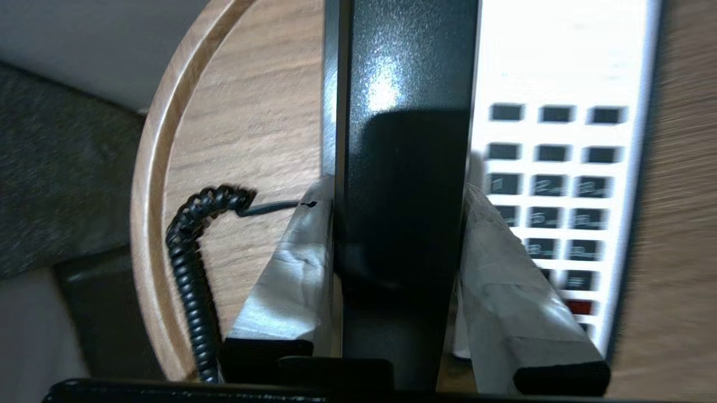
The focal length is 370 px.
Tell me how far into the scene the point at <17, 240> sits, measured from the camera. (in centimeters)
roughly 41.0 cm
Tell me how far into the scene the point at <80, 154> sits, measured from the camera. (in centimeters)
roughly 52.8 cm
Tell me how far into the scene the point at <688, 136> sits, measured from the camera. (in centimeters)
roughly 22.7 cm
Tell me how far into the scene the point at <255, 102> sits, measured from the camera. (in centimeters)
roughly 22.9 cm
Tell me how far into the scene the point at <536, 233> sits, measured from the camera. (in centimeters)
roughly 18.4 cm
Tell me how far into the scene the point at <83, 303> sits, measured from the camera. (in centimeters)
roughly 52.3 cm
